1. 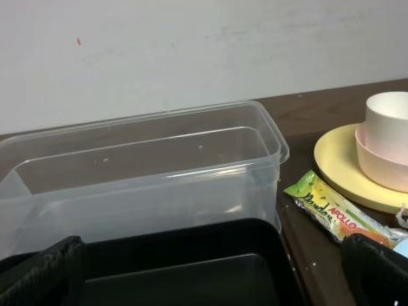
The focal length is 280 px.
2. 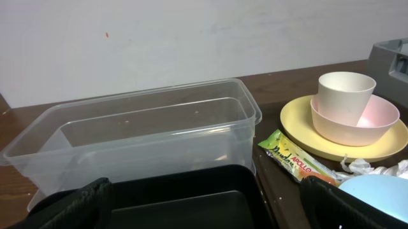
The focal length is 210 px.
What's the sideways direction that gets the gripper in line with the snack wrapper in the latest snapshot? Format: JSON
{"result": "right"}
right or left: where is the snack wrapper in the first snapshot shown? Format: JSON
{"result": "right"}
